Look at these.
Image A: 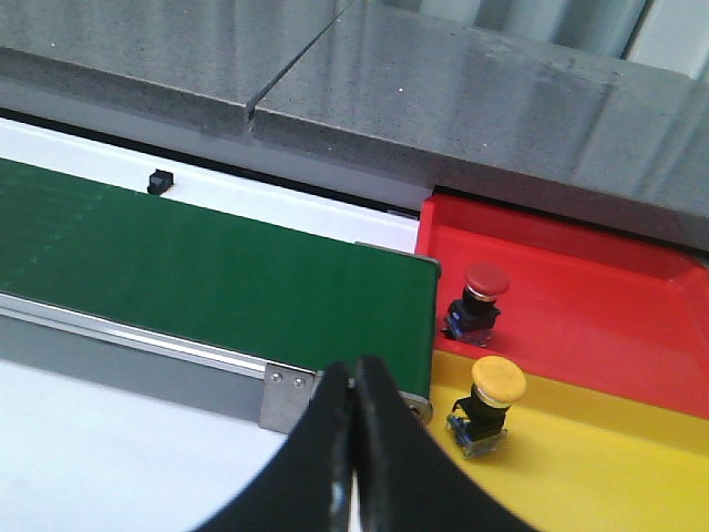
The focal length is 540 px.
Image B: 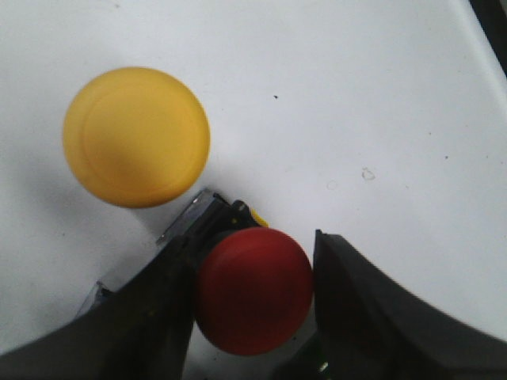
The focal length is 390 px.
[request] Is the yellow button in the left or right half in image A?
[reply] right
